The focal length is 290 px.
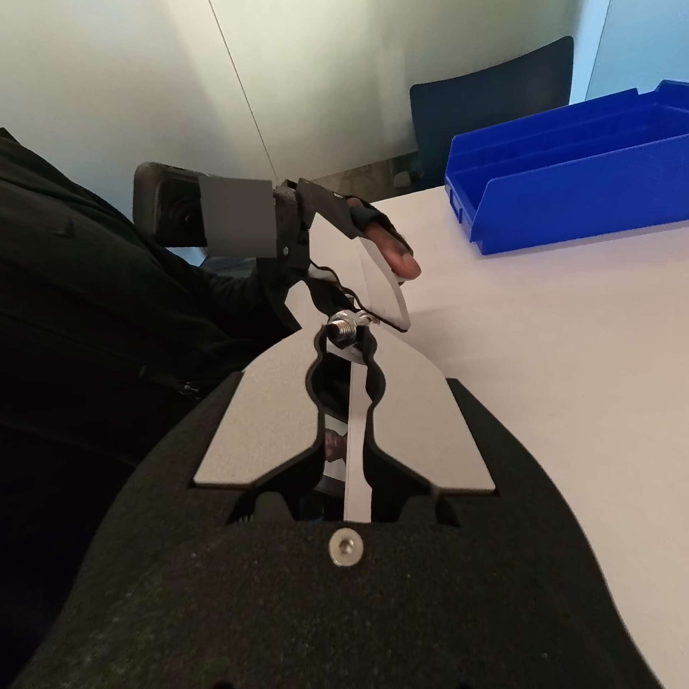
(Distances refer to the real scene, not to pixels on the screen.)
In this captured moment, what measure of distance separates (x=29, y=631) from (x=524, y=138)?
692mm

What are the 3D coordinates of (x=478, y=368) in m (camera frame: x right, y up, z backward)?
(0.127, -0.023, -0.275)

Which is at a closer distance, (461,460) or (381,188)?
(461,460)

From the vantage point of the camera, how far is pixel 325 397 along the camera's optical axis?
0.310 meters

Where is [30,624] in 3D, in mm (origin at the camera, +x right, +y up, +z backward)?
(-142, -126, -130)

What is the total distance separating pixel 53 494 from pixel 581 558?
215mm

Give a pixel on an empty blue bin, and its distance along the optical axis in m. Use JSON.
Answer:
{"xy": [559, 179], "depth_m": 0.309}

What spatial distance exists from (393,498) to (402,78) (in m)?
1.408

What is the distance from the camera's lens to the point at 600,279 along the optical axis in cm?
31.3

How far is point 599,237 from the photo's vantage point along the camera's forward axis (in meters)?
0.359

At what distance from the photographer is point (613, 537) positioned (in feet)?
0.563

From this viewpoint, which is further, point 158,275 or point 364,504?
point 158,275

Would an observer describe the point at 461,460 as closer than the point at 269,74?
Yes

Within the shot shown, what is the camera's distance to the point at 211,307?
37.2cm

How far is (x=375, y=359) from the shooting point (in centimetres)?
9.9

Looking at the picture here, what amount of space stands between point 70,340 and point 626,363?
40.7 cm

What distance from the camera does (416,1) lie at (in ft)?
3.017

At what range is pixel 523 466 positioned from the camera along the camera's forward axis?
0.065m

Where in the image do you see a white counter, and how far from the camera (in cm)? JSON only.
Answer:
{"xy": [522, 335], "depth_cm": 28.8}

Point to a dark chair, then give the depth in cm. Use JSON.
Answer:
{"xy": [484, 112], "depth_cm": 92.1}
